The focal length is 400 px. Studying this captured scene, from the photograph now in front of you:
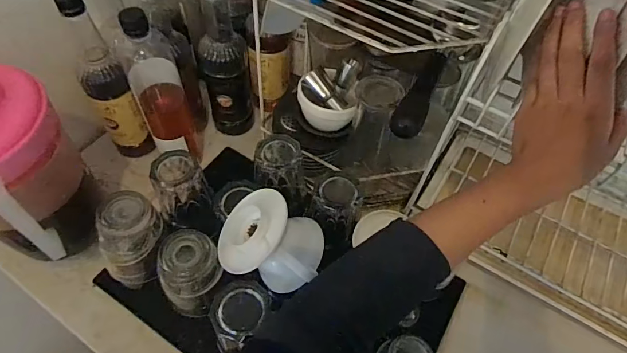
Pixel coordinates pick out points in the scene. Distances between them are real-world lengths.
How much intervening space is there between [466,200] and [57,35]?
1.878ft

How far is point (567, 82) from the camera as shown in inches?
13.38

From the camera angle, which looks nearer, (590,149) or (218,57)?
(590,149)

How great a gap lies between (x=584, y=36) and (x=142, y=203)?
46.8 cm

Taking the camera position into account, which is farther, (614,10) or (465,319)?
(465,319)

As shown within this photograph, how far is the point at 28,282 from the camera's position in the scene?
62.1cm

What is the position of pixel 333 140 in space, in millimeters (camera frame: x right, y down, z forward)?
(29, -54, 599)

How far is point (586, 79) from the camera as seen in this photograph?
0.332 m

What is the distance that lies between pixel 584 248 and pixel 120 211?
0.618 metres

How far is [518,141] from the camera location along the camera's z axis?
1.201ft

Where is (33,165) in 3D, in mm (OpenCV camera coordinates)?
(-299, -12, 422)

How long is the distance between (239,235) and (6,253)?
0.411m

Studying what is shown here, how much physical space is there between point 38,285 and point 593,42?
78.8 cm

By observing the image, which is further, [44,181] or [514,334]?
[514,334]

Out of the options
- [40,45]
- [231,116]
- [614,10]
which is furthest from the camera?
[231,116]

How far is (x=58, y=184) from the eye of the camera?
467mm

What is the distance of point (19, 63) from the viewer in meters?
0.520

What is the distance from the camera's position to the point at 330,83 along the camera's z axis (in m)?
0.566

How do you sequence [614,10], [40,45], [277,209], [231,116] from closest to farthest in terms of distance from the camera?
[614,10], [277,209], [40,45], [231,116]

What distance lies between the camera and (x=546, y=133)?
34.8 centimetres

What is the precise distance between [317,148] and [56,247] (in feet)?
1.182

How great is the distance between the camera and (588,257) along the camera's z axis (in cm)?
56.4

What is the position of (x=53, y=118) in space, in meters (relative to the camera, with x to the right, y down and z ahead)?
(-0.283, -0.063, 0.430)
